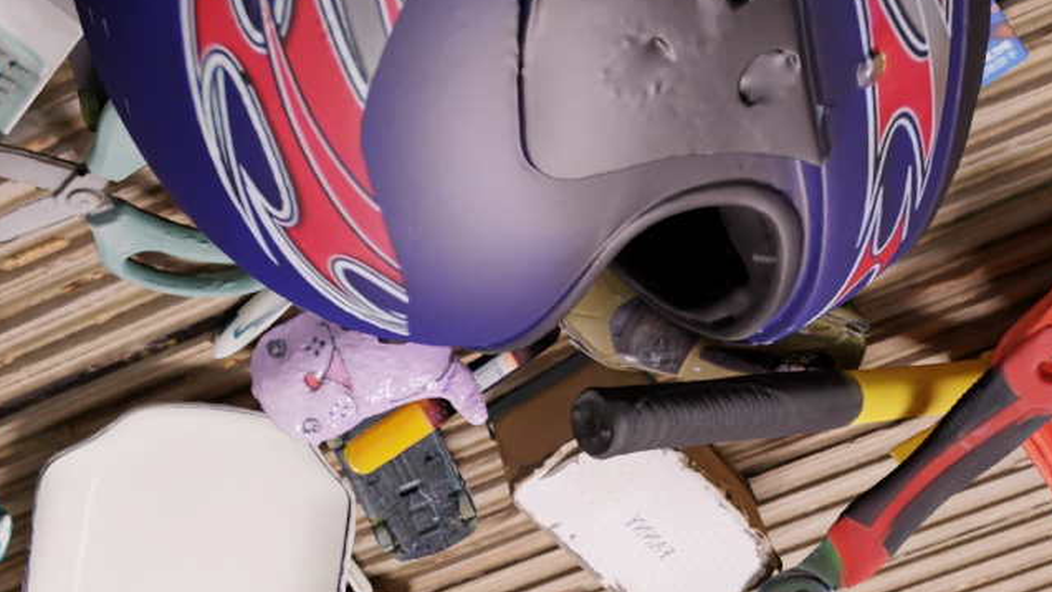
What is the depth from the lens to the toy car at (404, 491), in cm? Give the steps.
Opposite edges: (382, 414), (433, 555)
Real size across the line of sight: about 7.7 cm
Size in pixels = sqrt((433 - 382)^2 + (555 - 414)^2) = 150 px
Focal length: about 1520 px
Distance = focal length * real size / size in pixels = 1520 * 7.7 / 150 = 78.0 cm
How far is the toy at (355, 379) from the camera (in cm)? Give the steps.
Opposite edges: (253, 395), (469, 368)
Real size across the line of sight: about 10.3 cm
Size in pixels = sqrt((469 - 253)^2 + (395 - 368)^2) = 218 px
Distance = focal length * real size / size in pixels = 1520 * 10.3 / 218 = 71.8 cm
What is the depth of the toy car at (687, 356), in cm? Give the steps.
Opposite edges: (566, 315), (863, 358)
Real size across the line of sight: about 14.5 cm
Size in pixels = sqrt((863 - 566)^2 + (358 - 315)^2) = 300 px
Distance = focal length * real size / size in pixels = 1520 * 14.5 / 300 = 73.5 cm
